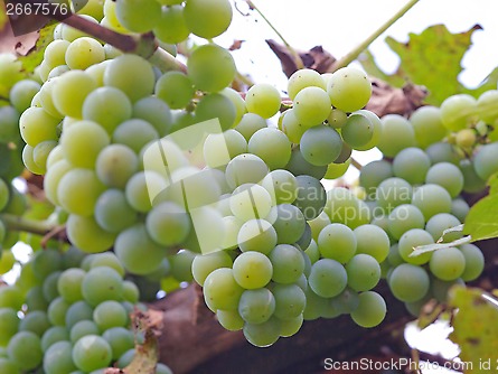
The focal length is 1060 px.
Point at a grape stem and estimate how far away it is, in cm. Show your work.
Location: (128, 43)
Edge pixels: (53, 16), (186, 67)
Size in pixels = sqrt((186 - 53)^2 + (67 - 16)^2) = 142 px
Actual size: about 4.6 cm
Distance = focal length * actual size / size in pixels = 1060 * 4.6 / 142 = 34.3 cm
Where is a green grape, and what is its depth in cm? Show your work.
Location: (138, 251)
Edge pixels: (121, 232), (156, 269)
Size in pixels = sqrt((156 - 121)^2 + (269 - 232)^2) = 51 px
Actual size: about 1.5 cm
Distance = focal length * actual size / size in pixels = 1060 * 1.5 / 51 = 31.2 cm
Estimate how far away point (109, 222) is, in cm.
30.5
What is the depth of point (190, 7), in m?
0.346
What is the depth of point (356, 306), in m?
0.443
